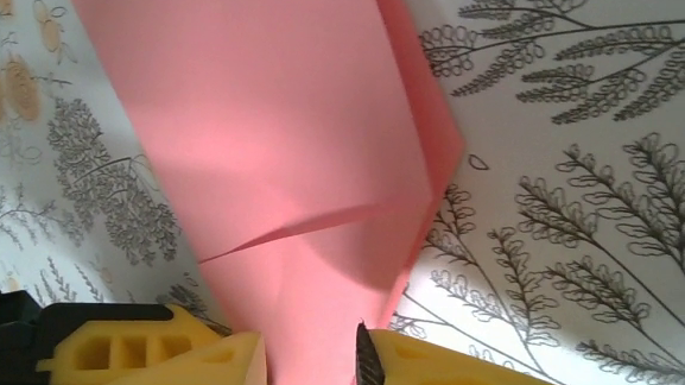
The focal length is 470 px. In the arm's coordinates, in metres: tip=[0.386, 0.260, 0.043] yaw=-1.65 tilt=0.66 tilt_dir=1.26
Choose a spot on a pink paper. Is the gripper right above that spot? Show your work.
Pink paper: at (253, 37)
Where the gripper would land: (381, 291)
Error right in the image ≈ -0.037 m
Error up in the image ≈ 0.061 m
Image right, in the arm's axes = (cos(yaw), sin(yaw)) = (cos(-1.65), sin(-1.65)) = (-0.079, -0.997)
Image up, in the arm's axes = (-sin(yaw), cos(yaw)) = (0.997, -0.079)
Move = error right × image right + error up × image up = -0.037 × (-0.079, -0.997) + 0.061 × (0.997, -0.079) = (0.064, 0.032) m
New position = tip + move = (0.386, 0.260) + (0.064, 0.032) = (0.450, 0.292) m
Distance to move = √(0.064² + 0.032²) = 0.072 m
Lined up (within 0.02 m)? 0.072 ≥ 0.02, so no
